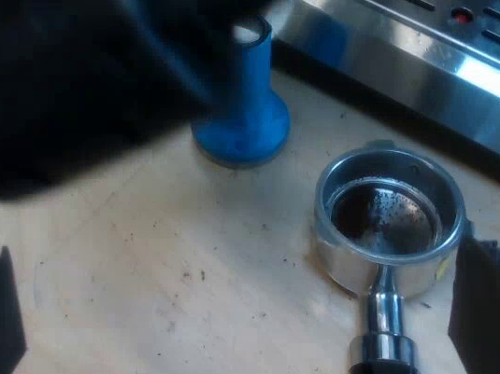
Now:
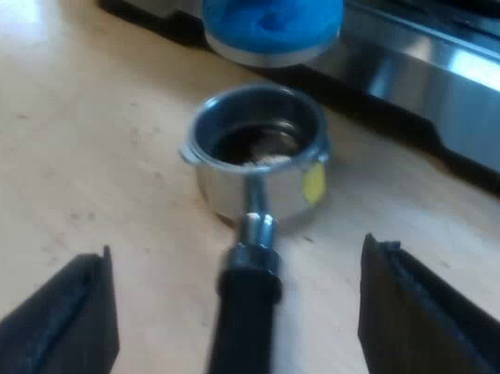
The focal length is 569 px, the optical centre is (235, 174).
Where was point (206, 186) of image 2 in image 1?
[330, 258]
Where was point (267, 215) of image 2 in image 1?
[395, 296]
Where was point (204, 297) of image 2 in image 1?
[327, 371]
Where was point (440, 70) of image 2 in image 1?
out of view
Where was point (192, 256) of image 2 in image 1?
[311, 323]
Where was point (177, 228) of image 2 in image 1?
[291, 291]
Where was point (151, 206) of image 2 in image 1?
[263, 263]
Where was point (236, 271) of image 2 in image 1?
[374, 365]
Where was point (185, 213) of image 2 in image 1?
[298, 272]
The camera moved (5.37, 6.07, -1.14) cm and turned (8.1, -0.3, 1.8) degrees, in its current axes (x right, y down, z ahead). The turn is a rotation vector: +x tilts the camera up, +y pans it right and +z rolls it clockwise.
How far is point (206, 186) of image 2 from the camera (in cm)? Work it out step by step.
In image 1: (330, 258)
Lens distortion: small
With the camera's turn undone = (330, 258) rotated by (-8.1, 0.3, -1.8) degrees = (340, 339)
Disparity in y = 339 - 186 = 153 px
Pixels from centre = 339 - 174 = 165 px
Depth = (focal length * move down - pixels from centre * move ahead) / disparity = (569 * 6.07 - 165 * (-1.14)) / 153 = (3453.83 - (-188.1)) / 153 = 3641.93 / 153 = 23.8 cm
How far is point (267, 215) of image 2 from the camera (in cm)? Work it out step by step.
In image 1: (395, 296)
Lens distortion: small
With the camera's turn undone = (395, 296) rotated by (-8.1, 0.3, -1.8) degrees = (410, 378)
Disparity in y = 378 - 215 = 163 px
Pixels from centre = 378 - 174 = 204 px
Depth = (focal length * move down - pixels from centre * move ahead) / disparity = (569 * 6.07 - 204 * (-1.14)) / 163 = (3453.83 - (-232.56)) / 163 = 3686.39 / 163 = 22.6 cm
